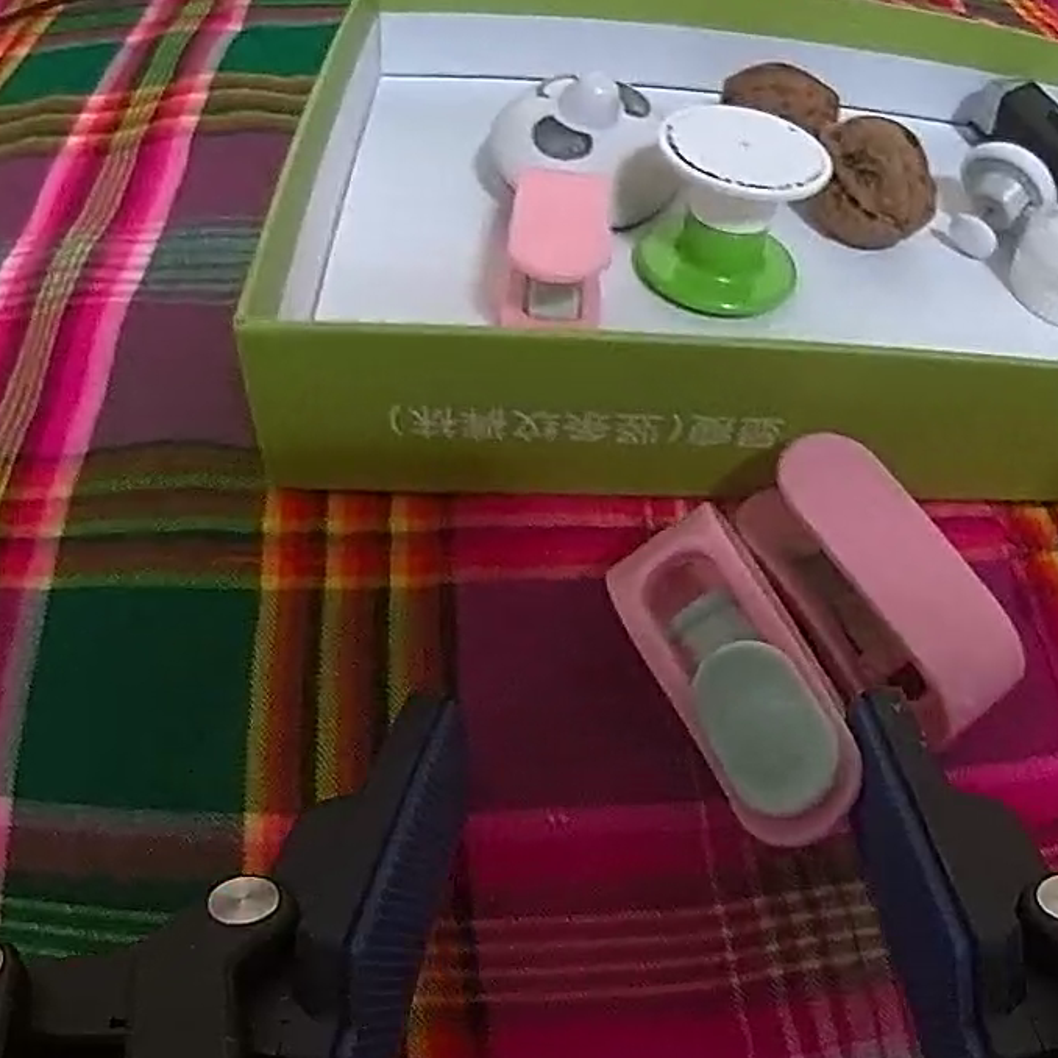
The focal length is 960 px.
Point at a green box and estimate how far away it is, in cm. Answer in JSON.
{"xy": [433, 403], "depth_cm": 13.4}
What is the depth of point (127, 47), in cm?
24.1
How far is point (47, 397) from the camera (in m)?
0.154
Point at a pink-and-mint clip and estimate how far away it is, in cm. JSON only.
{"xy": [562, 213], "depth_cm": 16.6}
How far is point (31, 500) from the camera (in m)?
0.140
